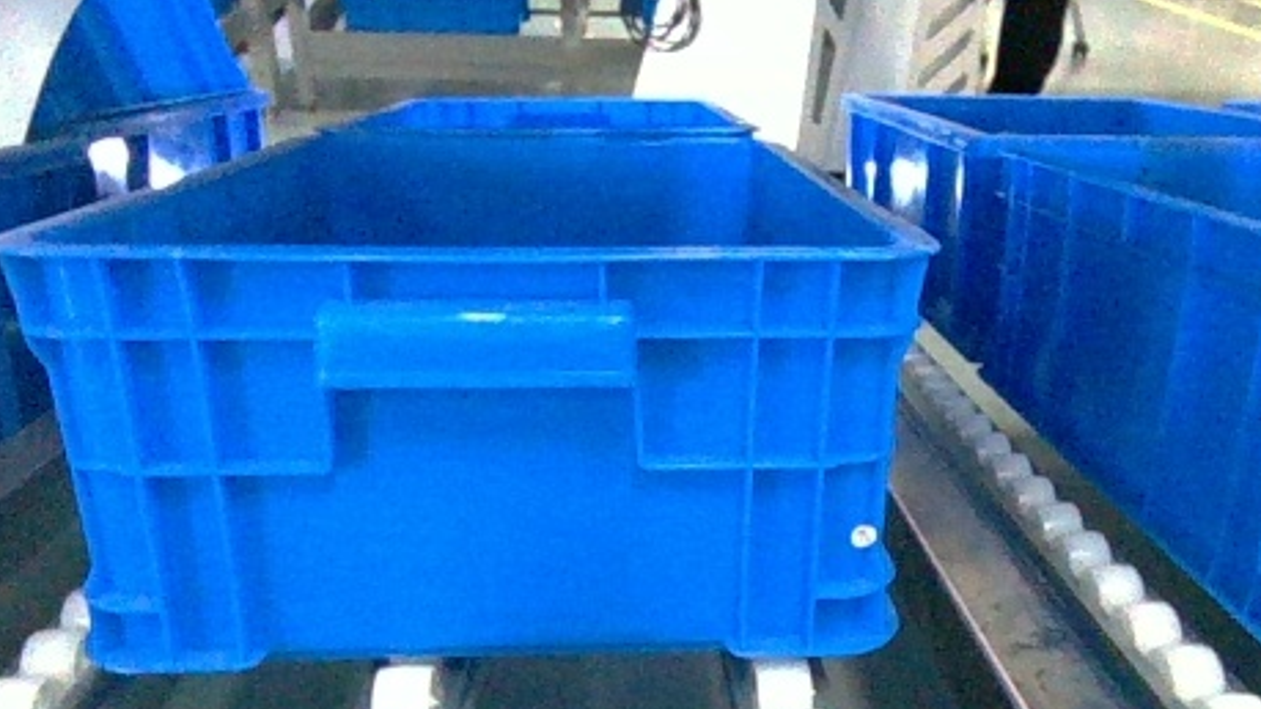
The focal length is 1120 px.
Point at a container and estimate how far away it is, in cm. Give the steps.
Location: (482, 402)
Edge pixels: (54, 393), (900, 371)
Span in the image = sqrt((900 - 54)^2 + (393 - 371)^2) = 846 px
Real span: about 28.9 cm
Depth = focal length * real span / span in the image = 1120 * 28.9 / 846 = 38.3 cm
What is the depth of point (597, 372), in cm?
36.3
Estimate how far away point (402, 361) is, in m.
0.357
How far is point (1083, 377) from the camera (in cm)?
63.3
